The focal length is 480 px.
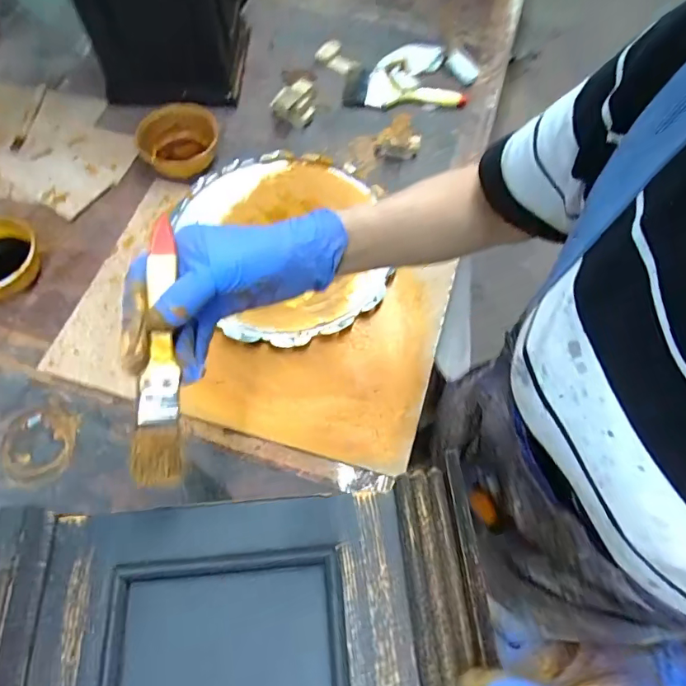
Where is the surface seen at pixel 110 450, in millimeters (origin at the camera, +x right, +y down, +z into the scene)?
(-260, 120, 539)

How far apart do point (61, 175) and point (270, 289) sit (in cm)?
55.2

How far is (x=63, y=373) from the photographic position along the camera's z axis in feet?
1.871

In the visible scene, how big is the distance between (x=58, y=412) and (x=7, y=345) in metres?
0.116

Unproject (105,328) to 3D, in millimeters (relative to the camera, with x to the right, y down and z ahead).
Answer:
(-298, -18, 605)

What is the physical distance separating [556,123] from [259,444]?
16.28 inches

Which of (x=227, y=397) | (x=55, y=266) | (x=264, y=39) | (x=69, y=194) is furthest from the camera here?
(x=264, y=39)

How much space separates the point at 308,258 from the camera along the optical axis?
0.316 m

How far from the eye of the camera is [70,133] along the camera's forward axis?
0.719 m

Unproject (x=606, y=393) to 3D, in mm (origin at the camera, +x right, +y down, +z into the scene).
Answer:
(130, 25, 240)

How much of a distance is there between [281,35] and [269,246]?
673 mm

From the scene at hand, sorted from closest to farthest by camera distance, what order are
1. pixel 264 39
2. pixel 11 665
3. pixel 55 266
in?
pixel 11 665, pixel 55 266, pixel 264 39

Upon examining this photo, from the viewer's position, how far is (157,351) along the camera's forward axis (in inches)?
11.11

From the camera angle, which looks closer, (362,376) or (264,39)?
(362,376)

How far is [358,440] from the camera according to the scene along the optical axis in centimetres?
53.7

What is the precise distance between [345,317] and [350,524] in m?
0.312

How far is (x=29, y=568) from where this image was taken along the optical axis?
0.978ft

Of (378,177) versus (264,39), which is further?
(264,39)

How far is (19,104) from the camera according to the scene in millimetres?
767

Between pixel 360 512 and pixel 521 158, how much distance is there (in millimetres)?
255

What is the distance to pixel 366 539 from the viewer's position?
312 mm

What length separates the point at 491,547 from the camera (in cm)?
57.6

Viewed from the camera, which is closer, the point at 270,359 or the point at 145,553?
the point at 145,553
